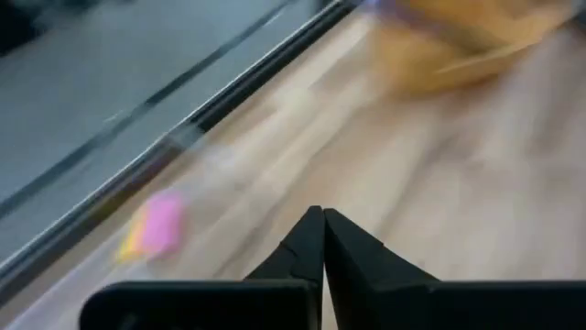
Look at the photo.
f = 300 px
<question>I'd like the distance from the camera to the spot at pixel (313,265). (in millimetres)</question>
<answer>65 mm</answer>
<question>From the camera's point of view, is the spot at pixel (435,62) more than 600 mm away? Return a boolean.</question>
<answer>False</answer>
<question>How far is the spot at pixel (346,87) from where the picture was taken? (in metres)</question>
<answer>0.384 m</answer>
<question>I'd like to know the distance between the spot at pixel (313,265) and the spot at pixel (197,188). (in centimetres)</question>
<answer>27.8 cm</answer>
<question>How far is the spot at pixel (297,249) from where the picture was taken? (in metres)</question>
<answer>0.072 m</answer>
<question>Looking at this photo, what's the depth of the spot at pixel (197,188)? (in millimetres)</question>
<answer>320 mm</answer>
